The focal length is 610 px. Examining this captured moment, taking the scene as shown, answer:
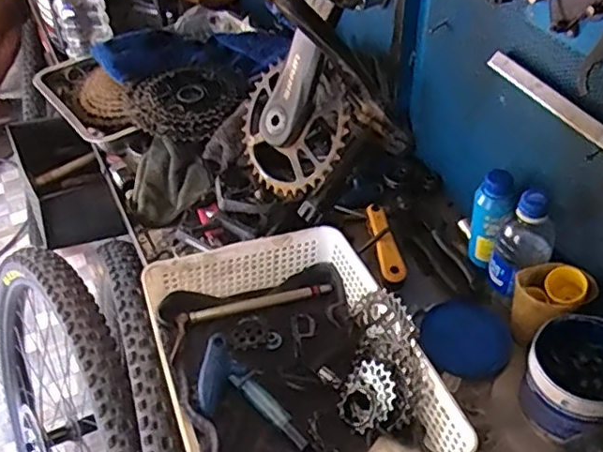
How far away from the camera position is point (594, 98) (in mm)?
567

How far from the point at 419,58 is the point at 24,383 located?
1106 mm

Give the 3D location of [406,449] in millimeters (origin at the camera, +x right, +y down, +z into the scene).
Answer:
(106, 225, 615)

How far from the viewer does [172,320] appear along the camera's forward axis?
2.331 feet

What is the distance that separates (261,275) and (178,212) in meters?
0.183

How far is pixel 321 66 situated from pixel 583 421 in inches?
16.29

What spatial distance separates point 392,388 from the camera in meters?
0.620

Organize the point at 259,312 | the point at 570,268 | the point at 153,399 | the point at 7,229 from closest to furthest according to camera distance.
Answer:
1. the point at 570,268
2. the point at 259,312
3. the point at 153,399
4. the point at 7,229

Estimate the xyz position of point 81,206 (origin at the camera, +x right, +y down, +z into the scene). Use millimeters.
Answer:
(-411, -36, 1133)

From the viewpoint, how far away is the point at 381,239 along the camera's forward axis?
0.787 meters

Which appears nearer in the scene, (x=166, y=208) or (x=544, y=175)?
(x=544, y=175)

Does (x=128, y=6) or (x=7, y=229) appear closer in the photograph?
(x=128, y=6)

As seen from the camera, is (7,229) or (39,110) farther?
(7,229)

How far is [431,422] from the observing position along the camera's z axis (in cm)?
59.3

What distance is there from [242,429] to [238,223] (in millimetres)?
308

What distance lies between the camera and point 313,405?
62.6 cm

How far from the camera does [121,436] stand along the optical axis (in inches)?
35.07

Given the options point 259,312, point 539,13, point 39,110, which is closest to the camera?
point 539,13

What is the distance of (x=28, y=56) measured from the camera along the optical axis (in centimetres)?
164.5

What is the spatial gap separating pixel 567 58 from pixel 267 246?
377 millimetres

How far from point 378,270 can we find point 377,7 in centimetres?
37.1

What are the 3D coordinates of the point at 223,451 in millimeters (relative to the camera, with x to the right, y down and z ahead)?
(-74, 215, 581)

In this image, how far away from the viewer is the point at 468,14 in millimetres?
706
